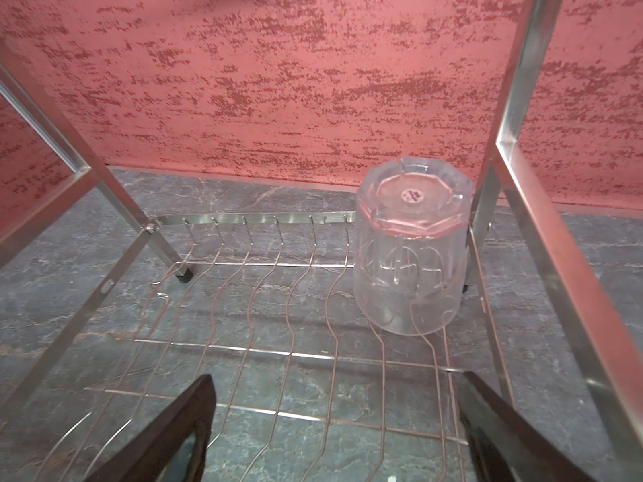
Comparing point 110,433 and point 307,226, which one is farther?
point 307,226

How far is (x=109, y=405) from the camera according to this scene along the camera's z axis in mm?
258

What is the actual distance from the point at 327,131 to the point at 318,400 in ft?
0.982

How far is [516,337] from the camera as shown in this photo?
0.230 metres

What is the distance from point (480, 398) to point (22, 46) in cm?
72.2

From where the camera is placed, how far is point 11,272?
1.322 ft

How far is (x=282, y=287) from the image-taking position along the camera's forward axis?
0.306 meters

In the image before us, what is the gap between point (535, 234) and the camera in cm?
12.6

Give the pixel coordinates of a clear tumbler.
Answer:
[410,250]

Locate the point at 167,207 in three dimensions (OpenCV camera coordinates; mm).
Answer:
(-244, -51, 441)

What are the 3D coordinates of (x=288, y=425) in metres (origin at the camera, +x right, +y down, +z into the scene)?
(-0.026, 0.138, 0.221)

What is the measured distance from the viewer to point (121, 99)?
45.7 cm

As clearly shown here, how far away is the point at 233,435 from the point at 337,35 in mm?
364

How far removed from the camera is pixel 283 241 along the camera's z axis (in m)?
0.350

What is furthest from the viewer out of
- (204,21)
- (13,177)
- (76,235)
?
(13,177)

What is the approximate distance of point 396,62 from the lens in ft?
0.919

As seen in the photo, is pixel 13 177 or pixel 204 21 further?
pixel 13 177

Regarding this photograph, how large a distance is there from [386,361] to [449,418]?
0.191ft
